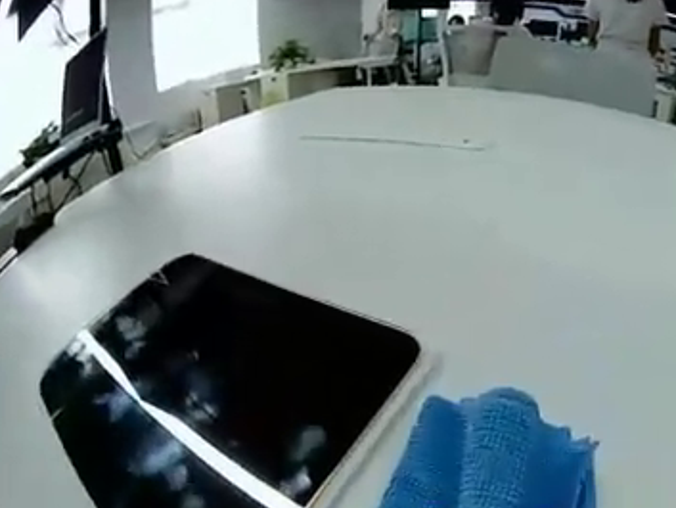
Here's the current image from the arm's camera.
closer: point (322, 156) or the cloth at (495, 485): the cloth at (495, 485)
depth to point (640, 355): 14.7 cm
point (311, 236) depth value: 30.7 cm
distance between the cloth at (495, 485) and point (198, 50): 494.2 cm
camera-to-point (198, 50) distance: 403.0 cm
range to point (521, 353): 16.5 cm
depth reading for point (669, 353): 14.3 cm
